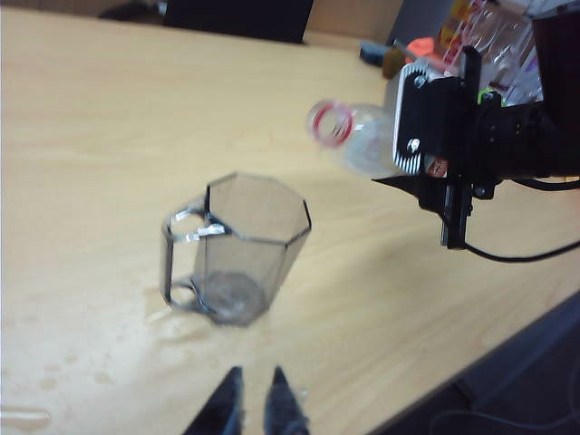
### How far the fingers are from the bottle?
~24.9 centimetres

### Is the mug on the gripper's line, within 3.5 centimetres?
No

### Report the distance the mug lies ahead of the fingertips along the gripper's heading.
~16.4 centimetres

